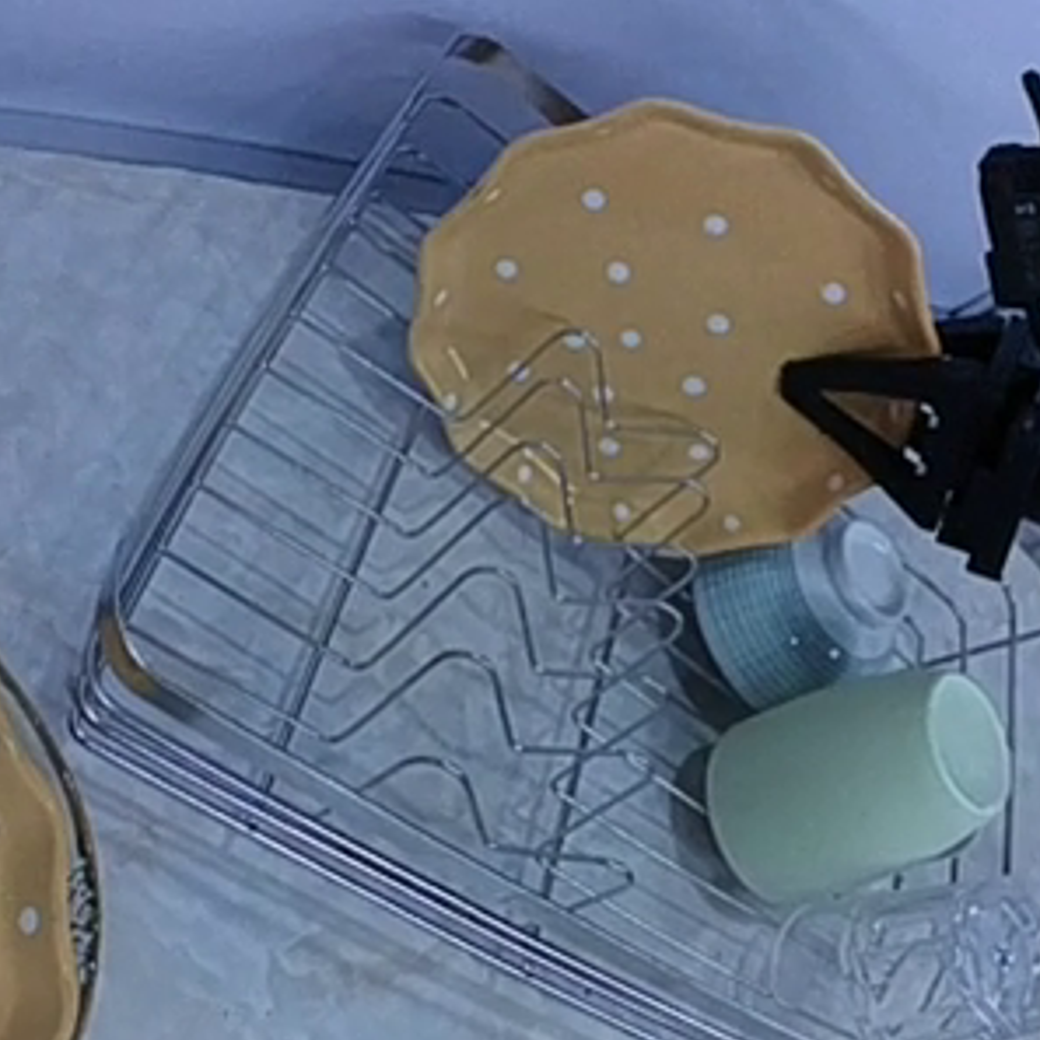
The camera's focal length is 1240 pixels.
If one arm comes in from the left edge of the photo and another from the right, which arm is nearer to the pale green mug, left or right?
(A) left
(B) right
(B)
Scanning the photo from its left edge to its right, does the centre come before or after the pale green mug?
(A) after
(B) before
(B)
